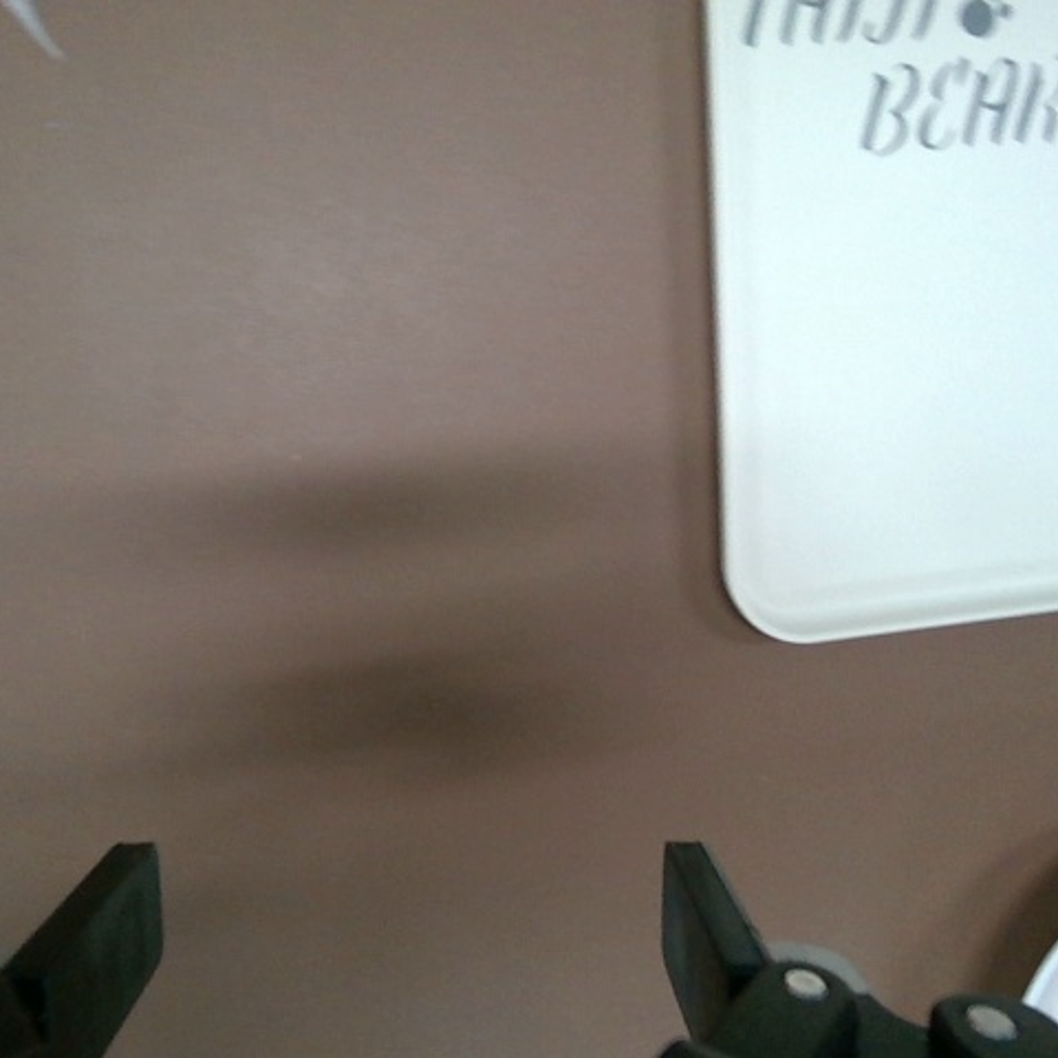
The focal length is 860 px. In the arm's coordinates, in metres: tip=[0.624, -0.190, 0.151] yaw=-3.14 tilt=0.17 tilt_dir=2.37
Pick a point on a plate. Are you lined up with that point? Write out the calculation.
Plate: pixel (1056, 986)
Where the gripper would land: (387, 620)
Offset right in the image: about 0.283 m
Offset up in the image: about -0.176 m
Image right, in the arm's axes = (cos(yaw), sin(yaw)) = (cos(-3.14), sin(-3.14)) = (-1.000, -0.002)
Image up, in the arm's axes = (-sin(yaw), cos(yaw)) = (0.002, -1.000)
Move = offset right * image right + offset up * image up = 0.283 * (-1.000, -0.002) + (-0.176) * (0.002, -1.000) = (-0.283, 0.175) m
Goal = tip + move = (0.624, -0.190) + (-0.283, 0.175) = (0.341, -0.015) m
Length of the move = sqrt((-0.283)^2 + 0.175^2) = 0.333 m
Lined up (within 0.02 m)? 0.333 >= 0.02, so no
